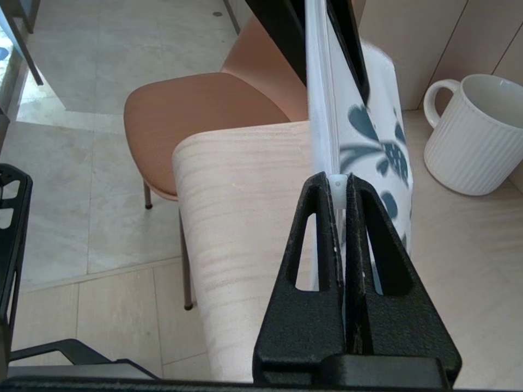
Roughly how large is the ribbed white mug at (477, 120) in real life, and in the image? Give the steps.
True span ~ 12.2 cm
Edges: (431, 174), (512, 81)
Span in pixels = sqrt((512 - 431)**2 + (174 - 81)**2) = 123 px
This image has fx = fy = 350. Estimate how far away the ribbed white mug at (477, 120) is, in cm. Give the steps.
Distance = focal length * true span / span in pixels = 350 * 12.2 / 123 = 34.7 cm
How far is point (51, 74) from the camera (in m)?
1.654
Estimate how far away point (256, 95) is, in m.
0.915
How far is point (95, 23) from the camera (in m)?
2.013
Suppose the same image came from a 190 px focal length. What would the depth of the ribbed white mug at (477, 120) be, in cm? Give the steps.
Distance = focal length * true span / span in pixels = 190 * 12.2 / 123 = 18.8 cm
